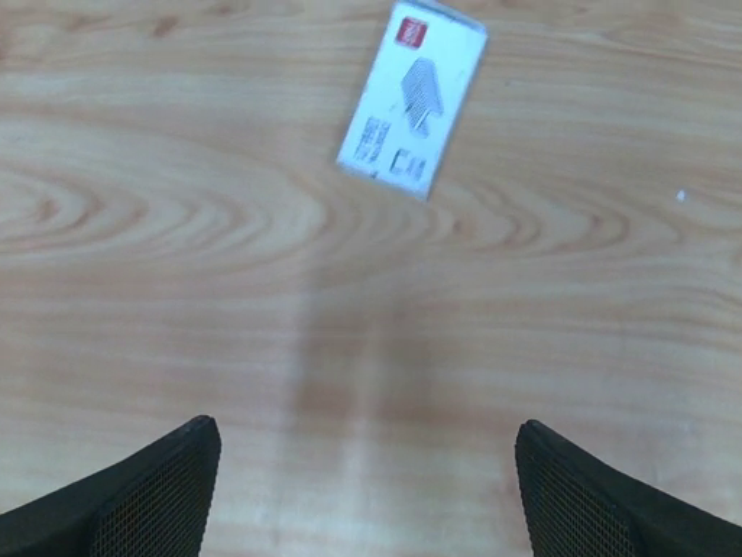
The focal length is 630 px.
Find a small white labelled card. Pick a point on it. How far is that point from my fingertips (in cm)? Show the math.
Where the fingertips would meet: pixel (365, 431), depth ≈ 14.9 cm
Small white labelled card: pixel (431, 47), depth ≈ 19.6 cm
Forward = object depth − fingertip depth = 19.6 − 14.9 = 4.7 cm
Right of the fingertips ≈ 2.1 cm
Down from the fingertips ≈ -11.5 cm
Distance = √(forward² + right² + down²) = √(4.7² + 2.1² + (-11.5)²) = 12.6 cm
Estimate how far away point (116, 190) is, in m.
0.224
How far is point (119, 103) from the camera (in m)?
0.222
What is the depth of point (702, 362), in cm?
20.9
